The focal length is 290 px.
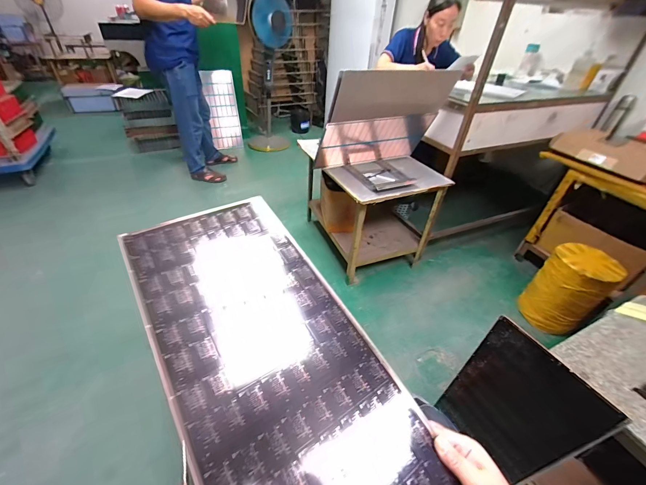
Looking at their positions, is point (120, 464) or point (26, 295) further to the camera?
point (26, 295)

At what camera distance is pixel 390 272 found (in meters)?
1.460

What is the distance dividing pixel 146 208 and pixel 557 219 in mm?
2425

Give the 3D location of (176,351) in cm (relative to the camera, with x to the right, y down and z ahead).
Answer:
(-18.4, 13.7, 36.3)

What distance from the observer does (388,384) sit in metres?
0.374

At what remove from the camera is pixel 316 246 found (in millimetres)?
1599

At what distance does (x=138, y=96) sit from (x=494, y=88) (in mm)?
2408

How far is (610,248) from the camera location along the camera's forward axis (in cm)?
144.1

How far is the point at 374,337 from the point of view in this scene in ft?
3.947

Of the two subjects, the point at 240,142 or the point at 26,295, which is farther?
the point at 240,142

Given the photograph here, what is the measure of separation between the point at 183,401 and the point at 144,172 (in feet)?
7.009

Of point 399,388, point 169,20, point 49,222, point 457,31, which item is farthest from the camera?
point 457,31

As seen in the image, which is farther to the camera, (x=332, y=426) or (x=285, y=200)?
(x=285, y=200)

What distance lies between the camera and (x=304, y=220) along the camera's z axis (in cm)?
181.2

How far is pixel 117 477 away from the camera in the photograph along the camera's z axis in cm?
78.2

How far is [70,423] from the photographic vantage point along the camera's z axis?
2.707 feet

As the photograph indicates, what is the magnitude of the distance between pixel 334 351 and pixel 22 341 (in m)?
1.256

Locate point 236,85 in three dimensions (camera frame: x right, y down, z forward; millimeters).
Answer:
(-695, -1266, 2329)

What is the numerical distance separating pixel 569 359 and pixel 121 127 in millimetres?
2946

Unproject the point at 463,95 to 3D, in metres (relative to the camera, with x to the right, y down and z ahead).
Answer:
(0.662, -0.695, 1.367)

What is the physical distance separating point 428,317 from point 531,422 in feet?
2.101

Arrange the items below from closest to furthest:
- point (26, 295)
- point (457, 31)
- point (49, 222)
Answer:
point (26, 295) < point (49, 222) < point (457, 31)

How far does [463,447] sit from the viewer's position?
34.2 cm
